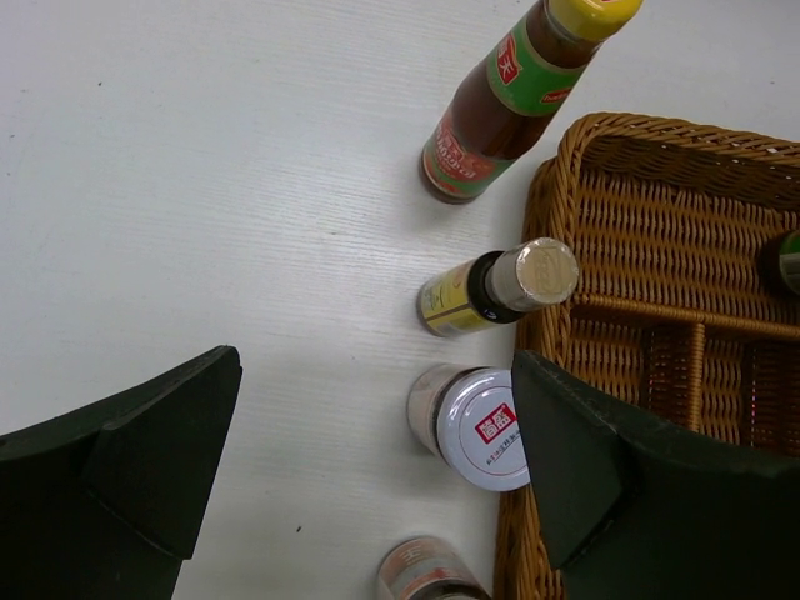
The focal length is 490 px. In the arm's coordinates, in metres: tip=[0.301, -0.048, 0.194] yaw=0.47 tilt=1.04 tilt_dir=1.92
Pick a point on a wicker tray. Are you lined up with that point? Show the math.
Wicker tray: pixel (665, 205)
Going straight down, the gripper lands at: (331, 367)
Gap right in the picture ≈ 0.251 m
Gap up in the picture ≈ 0.124 m
Picture right, in the arm's axes = (cos(yaw), sin(yaw)) = (cos(0.47), sin(0.47)) = (0.892, 0.453)
Picture up, in the arm's axes = (-sin(yaw), cos(yaw)) = (-0.453, 0.892)
Move = gap right × picture right + gap up × picture up = 0.251 × (0.892, 0.453) + 0.124 × (-0.453, 0.892) = (0.168, 0.224) m
Goal = tip + move = (0.301, -0.048) + (0.168, 0.224) = (0.469, 0.176) m
Length of the move = √(0.168² + 0.224²) = 0.280 m
Lined up (within 0.02 m)? 0.280 ≥ 0.02, so no
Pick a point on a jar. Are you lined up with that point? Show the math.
Jar: pixel (463, 415)
Going straight down, the gripper lands at: (331, 367)
Gap right in the picture ≈ 0.059 m
Gap up in the picture ≈ -0.025 m
Picture right, in the arm's axes = (cos(yaw), sin(yaw)) = (cos(0.47), sin(0.47)) = (0.892, 0.453)
Picture up, in the arm's axes = (-sin(yaw), cos(yaw)) = (-0.453, 0.892)
Move = gap right × picture right + gap up × picture up = 0.059 × (0.892, 0.453) + (-0.025) × (-0.453, 0.892) = (0.064, 0.004) m
Goal = tip + move = (0.301, -0.048) + (0.064, 0.004) = (0.365, -0.044) m
Length of the move = √(0.064² + 0.004²) = 0.064 m
Lined up (within 0.02 m)? 0.064 ≥ 0.02, so no
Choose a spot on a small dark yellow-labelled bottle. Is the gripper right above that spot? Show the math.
Small dark yellow-labelled bottle: pixel (488, 293)
Going straight down, the gripper lands at: (331, 367)
Gap right in the picture ≈ 0.064 m
Gap up in the picture ≈ 0.034 m
Picture right, in the arm's axes = (cos(yaw), sin(yaw)) = (cos(0.47), sin(0.47)) = (0.892, 0.453)
Picture up, in the arm's axes = (-sin(yaw), cos(yaw)) = (-0.453, 0.892)
Move = gap right × picture right + gap up × picture up = 0.064 × (0.892, 0.453) + 0.034 × (-0.453, 0.892) = (0.042, 0.059) m
Goal = tip + move = (0.301, -0.048) + (0.042, 0.059) = (0.343, 0.011) m
Length of the move = √(0.042² + 0.059²) = 0.072 m
Lined up (within 0.02 m)? 0.072 ≥ 0.02, so no
